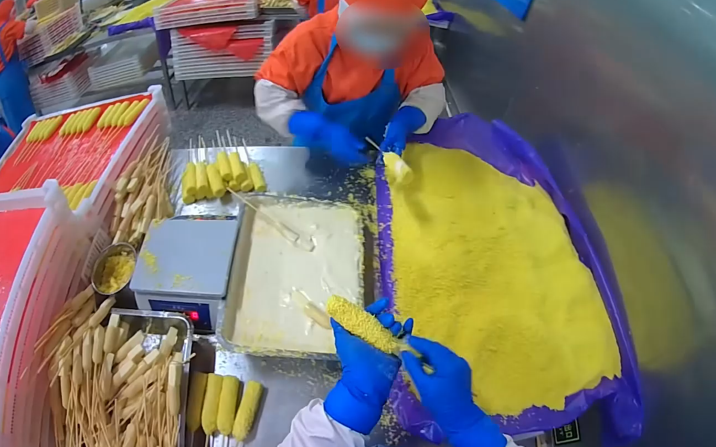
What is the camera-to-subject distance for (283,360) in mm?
654

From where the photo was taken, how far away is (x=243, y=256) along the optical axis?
0.72m

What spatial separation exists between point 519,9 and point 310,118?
109.9cm

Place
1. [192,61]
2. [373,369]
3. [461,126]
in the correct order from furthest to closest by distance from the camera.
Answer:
1. [192,61]
2. [461,126]
3. [373,369]

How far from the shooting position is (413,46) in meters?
0.72

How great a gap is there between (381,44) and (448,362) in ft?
2.21

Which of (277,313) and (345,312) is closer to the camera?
(345,312)

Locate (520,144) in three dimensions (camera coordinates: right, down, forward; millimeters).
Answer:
(560, -289, 1071)

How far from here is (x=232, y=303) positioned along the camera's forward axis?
64.3 cm

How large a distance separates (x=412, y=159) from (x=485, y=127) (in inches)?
13.26

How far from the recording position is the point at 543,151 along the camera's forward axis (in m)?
1.18

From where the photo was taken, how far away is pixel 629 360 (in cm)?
58.7

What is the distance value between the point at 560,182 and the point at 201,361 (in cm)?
114.6

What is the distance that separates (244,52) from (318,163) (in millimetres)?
1662

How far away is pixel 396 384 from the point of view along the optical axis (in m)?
0.61

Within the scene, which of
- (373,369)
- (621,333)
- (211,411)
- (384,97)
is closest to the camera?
(373,369)

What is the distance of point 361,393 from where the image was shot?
15.25 inches

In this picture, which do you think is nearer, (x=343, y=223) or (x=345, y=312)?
(x=345, y=312)

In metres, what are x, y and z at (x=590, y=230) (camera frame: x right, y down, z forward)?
(0.657, 0.003, 0.803)

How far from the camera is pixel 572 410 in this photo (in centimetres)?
56.3

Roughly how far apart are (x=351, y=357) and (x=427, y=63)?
77.9 cm

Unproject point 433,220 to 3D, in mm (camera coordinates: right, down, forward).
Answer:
(186, -9, 823)
